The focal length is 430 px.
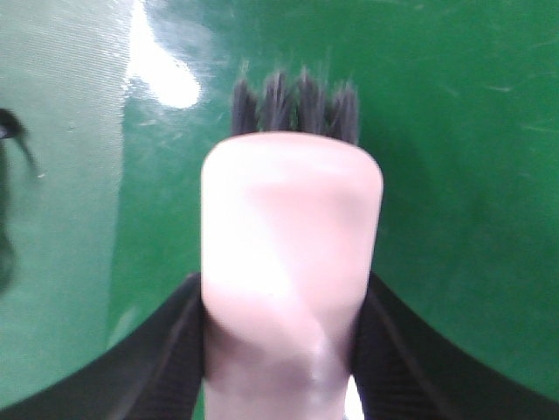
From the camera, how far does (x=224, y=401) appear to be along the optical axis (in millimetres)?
102

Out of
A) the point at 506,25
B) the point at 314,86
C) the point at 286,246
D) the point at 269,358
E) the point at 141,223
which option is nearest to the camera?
the point at 269,358

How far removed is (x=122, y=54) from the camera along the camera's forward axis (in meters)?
0.21

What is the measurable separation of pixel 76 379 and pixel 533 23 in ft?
0.73

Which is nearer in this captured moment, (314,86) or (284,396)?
(284,396)

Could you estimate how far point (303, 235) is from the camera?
0.320ft

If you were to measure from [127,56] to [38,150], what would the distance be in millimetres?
66

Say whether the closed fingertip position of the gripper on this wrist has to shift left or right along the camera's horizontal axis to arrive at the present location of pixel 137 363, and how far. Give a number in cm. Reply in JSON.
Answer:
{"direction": "left", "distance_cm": 2.7}

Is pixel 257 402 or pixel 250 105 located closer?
pixel 257 402

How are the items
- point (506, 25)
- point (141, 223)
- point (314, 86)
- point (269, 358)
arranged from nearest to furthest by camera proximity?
point (269, 358)
point (314, 86)
point (506, 25)
point (141, 223)

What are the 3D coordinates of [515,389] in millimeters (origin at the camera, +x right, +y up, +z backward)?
(41, -34, -76)

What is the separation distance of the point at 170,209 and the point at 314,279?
141 mm

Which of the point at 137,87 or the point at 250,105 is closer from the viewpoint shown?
the point at 250,105

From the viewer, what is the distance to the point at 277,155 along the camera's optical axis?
0.10 meters

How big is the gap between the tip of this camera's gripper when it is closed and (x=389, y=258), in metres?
0.12

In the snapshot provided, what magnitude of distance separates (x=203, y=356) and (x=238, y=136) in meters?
0.06

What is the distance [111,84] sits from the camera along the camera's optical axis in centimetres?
21.0

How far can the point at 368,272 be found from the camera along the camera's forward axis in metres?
0.11

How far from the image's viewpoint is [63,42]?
20.6 cm

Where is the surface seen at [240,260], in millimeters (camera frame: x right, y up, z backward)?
(-9, -15, -101)

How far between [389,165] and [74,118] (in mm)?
157

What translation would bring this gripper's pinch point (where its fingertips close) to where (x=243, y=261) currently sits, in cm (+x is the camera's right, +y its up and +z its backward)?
(-0.9, 1.5, 2.0)

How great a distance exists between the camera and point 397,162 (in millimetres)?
216

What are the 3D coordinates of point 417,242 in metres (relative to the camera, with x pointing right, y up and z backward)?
(0.072, -0.025, -0.226)

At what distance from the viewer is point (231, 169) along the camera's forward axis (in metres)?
0.10

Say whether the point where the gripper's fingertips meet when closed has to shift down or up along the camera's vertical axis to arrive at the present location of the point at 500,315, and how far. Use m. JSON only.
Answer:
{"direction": "down", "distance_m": 0.034}

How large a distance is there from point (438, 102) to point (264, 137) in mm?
137
